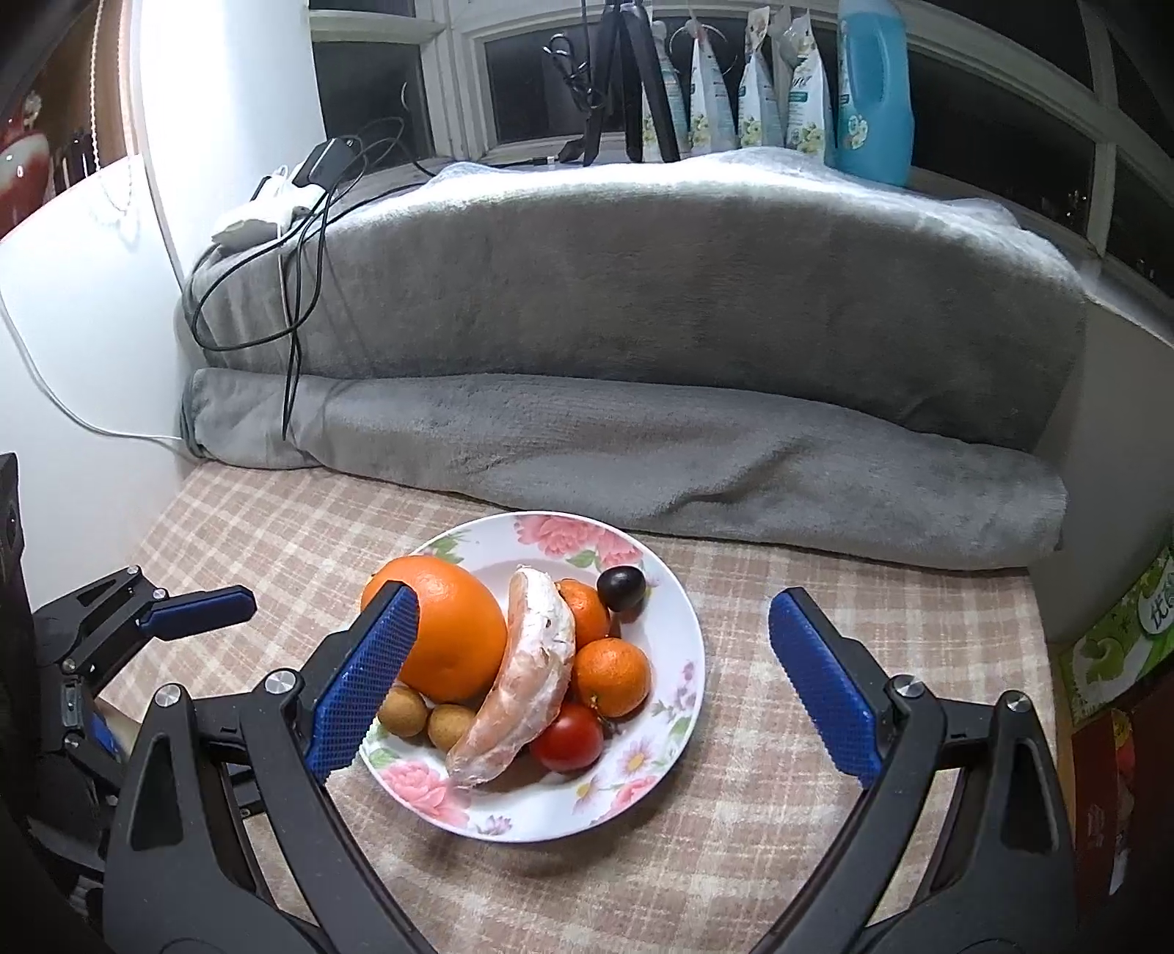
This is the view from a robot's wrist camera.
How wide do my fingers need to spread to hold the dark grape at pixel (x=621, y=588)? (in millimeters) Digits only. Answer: 24
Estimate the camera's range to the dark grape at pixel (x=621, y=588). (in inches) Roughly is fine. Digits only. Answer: 8
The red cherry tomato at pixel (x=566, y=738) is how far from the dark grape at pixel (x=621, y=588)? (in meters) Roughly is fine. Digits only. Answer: 0.08
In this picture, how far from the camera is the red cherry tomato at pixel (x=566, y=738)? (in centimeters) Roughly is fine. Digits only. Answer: 16
